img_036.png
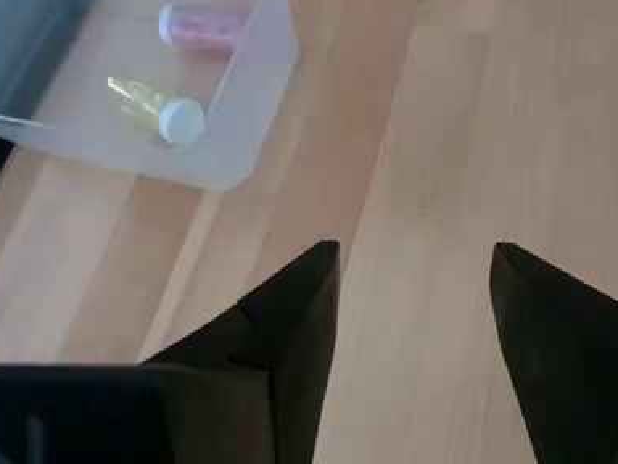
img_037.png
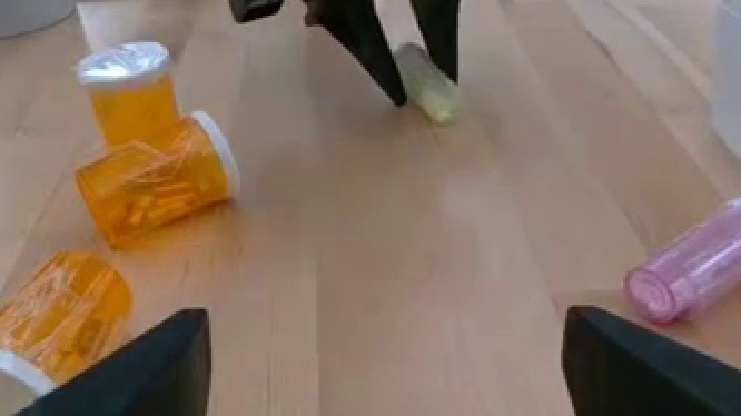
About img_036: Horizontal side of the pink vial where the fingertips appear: right
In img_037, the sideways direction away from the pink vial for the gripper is left.
